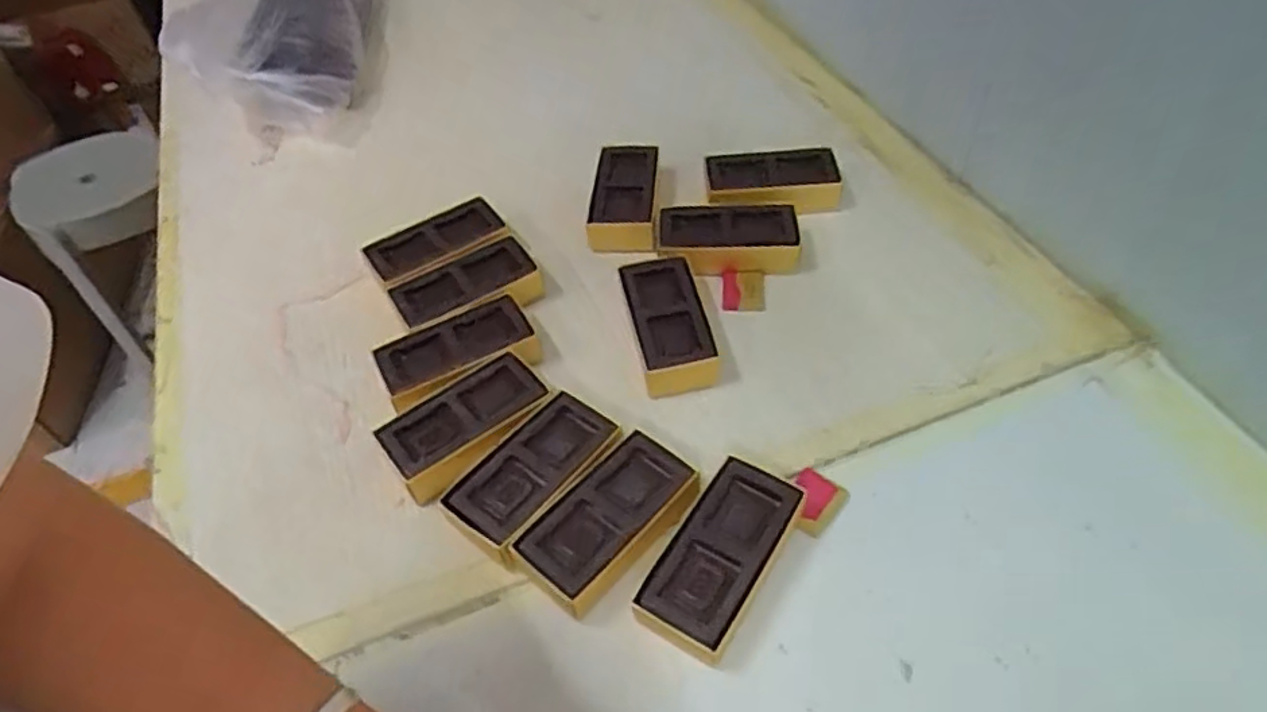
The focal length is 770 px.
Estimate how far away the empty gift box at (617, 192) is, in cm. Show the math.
Endpoints: (624, 145), (619, 252)
Physical size ≈ 9.6 cm
Apparent size = √((624 - 619)² + (252 - 145)²) = 107 px
Depth = focal length × physical size / apparent size = 770 × 9.6 / 107 = 69.1 cm
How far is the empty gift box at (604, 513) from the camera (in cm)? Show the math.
Endpoints: (674, 453), (541, 588)
Physical size ≈ 11.8 cm
Apparent size = √((674 - 541)² + (588 - 453)²) = 190 px
Depth = focal length × physical size / apparent size = 770 × 11.8 / 190 = 47.8 cm
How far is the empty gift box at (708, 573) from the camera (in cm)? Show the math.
Endpoints: (766, 471), (669, 641)
Physical size ≈ 11.7 cm
Apparent size = √((766 - 669)² + (641 - 471)²) = 196 px
Depth = focal length × physical size / apparent size = 770 × 11.7 / 196 = 46.0 cm
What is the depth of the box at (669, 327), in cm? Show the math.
Endpoints: (654, 259), (689, 392)
Physical size ≈ 10.5 cm
Apparent size = √((689 - 654)² + (392 - 259)²) = 138 px
Depth = focal length × physical size / apparent size = 770 × 10.5 / 138 = 58.6 cm
